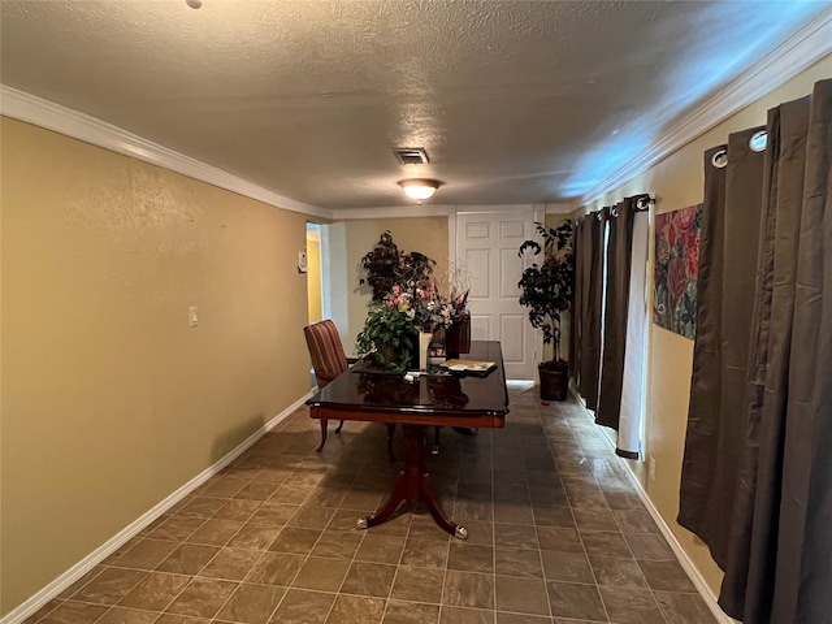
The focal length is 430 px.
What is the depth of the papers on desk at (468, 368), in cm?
288.3
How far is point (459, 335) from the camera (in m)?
3.334
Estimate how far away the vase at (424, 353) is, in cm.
290.0
